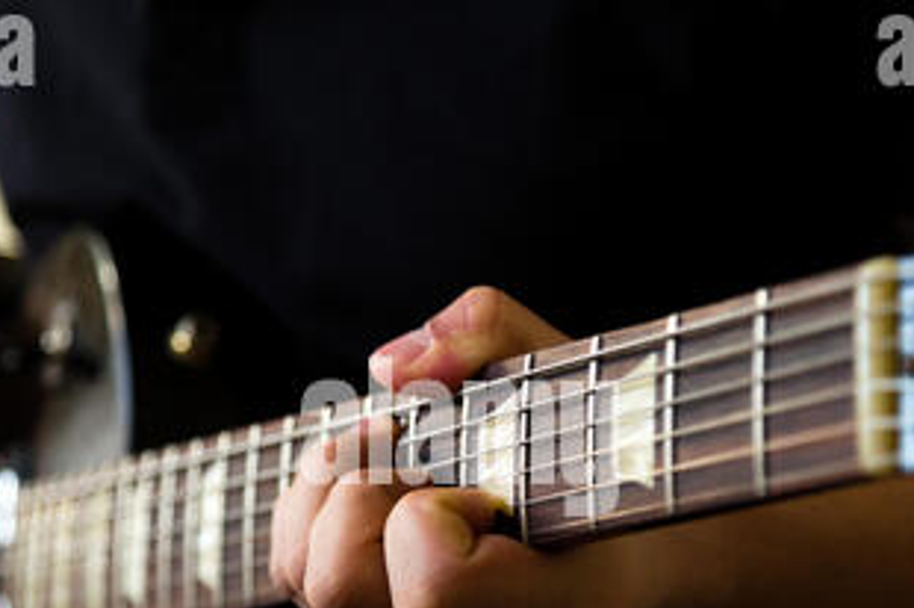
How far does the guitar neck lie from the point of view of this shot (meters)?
About 0.608m
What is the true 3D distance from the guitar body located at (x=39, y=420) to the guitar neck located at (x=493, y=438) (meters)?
About 0.270m
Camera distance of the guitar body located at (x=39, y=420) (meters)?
About 0.824m
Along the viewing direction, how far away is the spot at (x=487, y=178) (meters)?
About 0.721m
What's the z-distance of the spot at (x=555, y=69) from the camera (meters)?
About 0.708m
